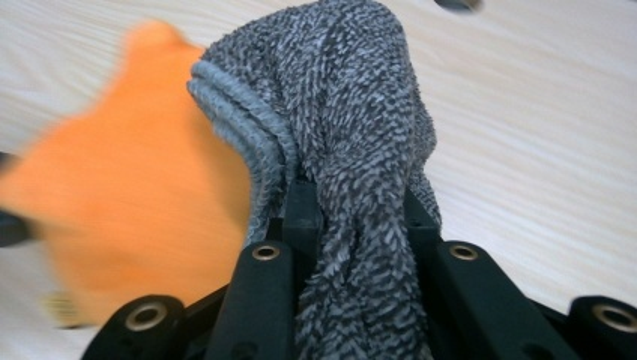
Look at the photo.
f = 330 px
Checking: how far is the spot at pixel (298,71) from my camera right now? 9 centimeters.
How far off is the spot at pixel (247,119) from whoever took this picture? 9 centimeters.
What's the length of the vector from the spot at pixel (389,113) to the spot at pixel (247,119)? 4 centimeters.
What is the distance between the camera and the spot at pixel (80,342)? 17 centimeters.
